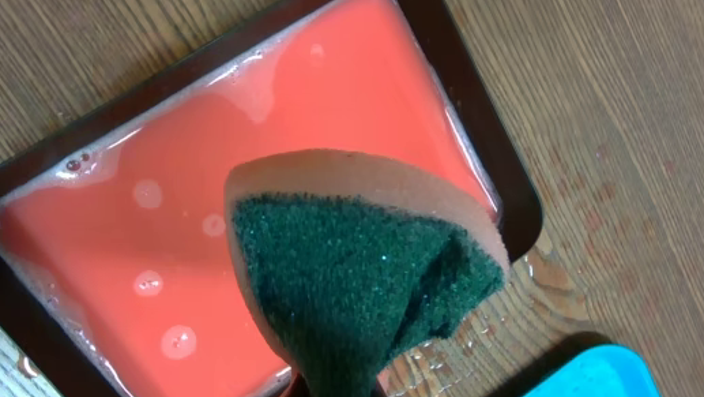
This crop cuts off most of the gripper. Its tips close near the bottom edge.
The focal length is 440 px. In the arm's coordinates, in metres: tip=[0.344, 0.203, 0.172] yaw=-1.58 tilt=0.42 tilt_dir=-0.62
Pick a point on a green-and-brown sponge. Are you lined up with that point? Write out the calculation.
Green-and-brown sponge: at (360, 284)
Going straight down, the gripper lands at: (329, 392)
Offset right in the picture ≈ 0.001 m
Offset up in the picture ≈ 0.027 m
Picture right, in the arm's axes = (cos(yaw), sin(yaw)) = (cos(-1.58), sin(-1.58)) = (-0.009, -1.000)
Picture up, in the arm's axes = (-sin(yaw), cos(yaw)) = (1.000, -0.009)
Move = offset right × picture right + offset up × picture up = 0.001 × (-0.009, -1.000) + 0.027 × (1.000, -0.009) = (0.027, -0.001) m
Target = tip + move = (0.344, 0.203) + (0.027, -0.001) = (0.371, 0.202) m
Distance to move = √(0.027² + (-0.001)²) = 0.027 m
Lined up (within 0.02 m)? 0.027 ≥ 0.02, so no
